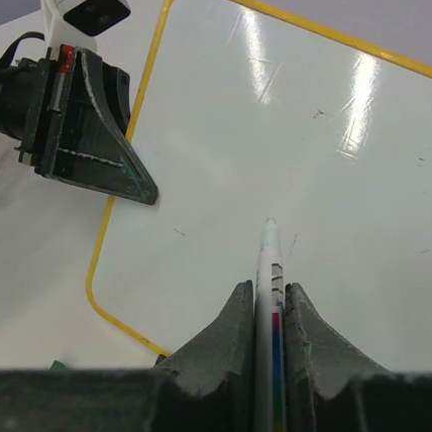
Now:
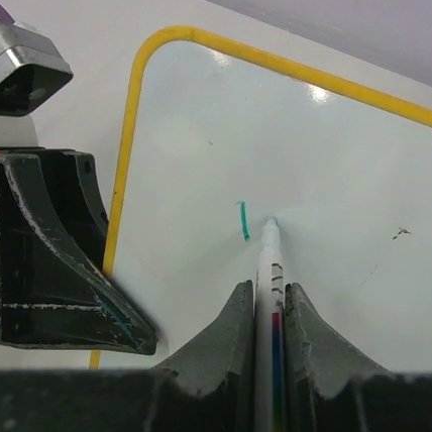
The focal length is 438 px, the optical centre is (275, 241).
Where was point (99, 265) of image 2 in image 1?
[124, 138]
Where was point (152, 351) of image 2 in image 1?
[152, 202]
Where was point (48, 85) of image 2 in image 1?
[112, 15]
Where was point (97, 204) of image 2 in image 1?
[125, 107]
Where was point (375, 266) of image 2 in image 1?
[312, 136]
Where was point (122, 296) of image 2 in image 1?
[139, 156]
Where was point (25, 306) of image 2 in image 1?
[73, 152]
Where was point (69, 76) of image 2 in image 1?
[127, 12]
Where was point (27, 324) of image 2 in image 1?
[70, 170]
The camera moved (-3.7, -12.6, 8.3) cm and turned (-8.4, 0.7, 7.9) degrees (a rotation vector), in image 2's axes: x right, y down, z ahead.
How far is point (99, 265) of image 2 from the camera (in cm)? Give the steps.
Match in image 1: (124, 138)
Lens distortion: small
Without the rotation = (124, 138) rotated by (8.4, -0.7, -7.9) degrees = (93, 91)
Disparity in y = 91 - 265 = -174 px
Pixels from centre = 91 - 241 = -150 px
Depth = (focal length · move down - pixels from centre · move ahead) / disparity = (438 · (-12.6) - (-150) · 8.3) / (-174) = (-5518.8 - (-1245)) / (-174) = -4273.8 / (-174) = 24.6 cm
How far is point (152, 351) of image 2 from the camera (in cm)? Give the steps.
Match in image 1: (152, 202)
Lens distortion: small
Without the rotation = (152, 202) rotated by (8.4, -0.7, -7.9) degrees = (135, 154)
Disparity in y = 154 - 351 = -197 px
Pixels from centre = 154 - 241 = -87 px
Depth = (focal length · move down - pixels from centre · move ahead) / disparity = (438 · (-12.6) - (-87) · 8.3) / (-197) = (-5518.8 - (-722.1)) / (-197) = -4796.7 / (-197) = 24.3 cm
